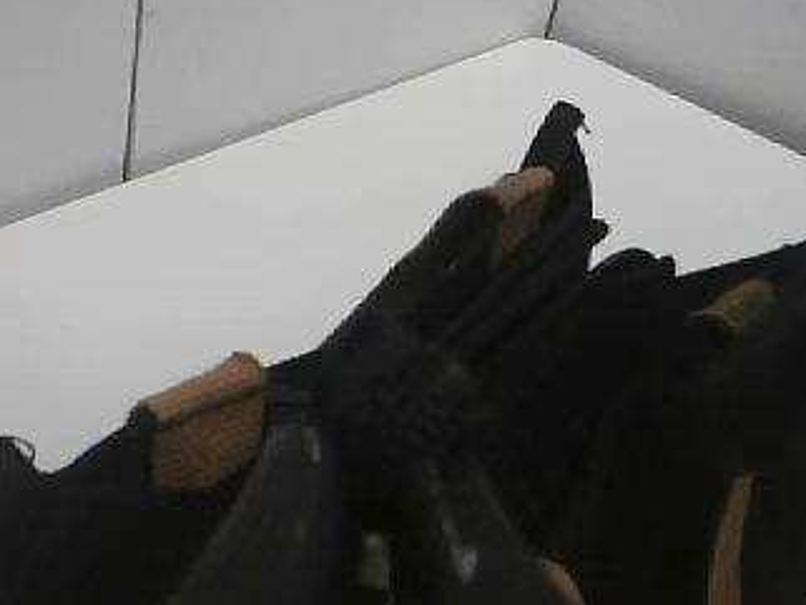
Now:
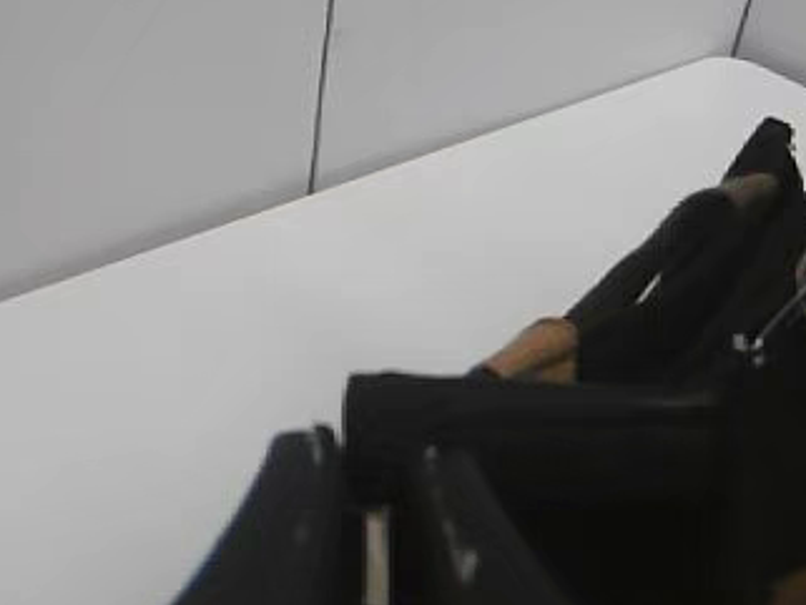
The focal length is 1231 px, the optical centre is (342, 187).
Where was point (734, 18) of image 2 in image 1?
[547, 0]
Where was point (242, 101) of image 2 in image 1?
[48, 85]
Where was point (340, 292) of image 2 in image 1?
[156, 282]
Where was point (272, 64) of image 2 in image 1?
[80, 46]
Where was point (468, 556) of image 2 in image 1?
on the gripper
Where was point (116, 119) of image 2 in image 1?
out of view
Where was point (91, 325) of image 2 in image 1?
out of view
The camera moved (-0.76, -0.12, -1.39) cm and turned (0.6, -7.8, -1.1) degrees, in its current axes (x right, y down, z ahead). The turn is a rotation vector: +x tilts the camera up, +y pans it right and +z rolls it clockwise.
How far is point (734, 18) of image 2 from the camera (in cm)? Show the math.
Match in image 1: (547, 0)
Lens distortion: small
Corrected for the turn = (547, 0) rotated by (-0.6, 7.8, 1.1) degrees = (727, 13)
Shift in x = 727 - 734 = -7 px, too small to triangulate
Depth by eye: about 86.8 cm
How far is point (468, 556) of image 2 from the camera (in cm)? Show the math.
Match in image 1: it moves with the camera, so can't triangulate
Depth by eye: about 9.2 cm
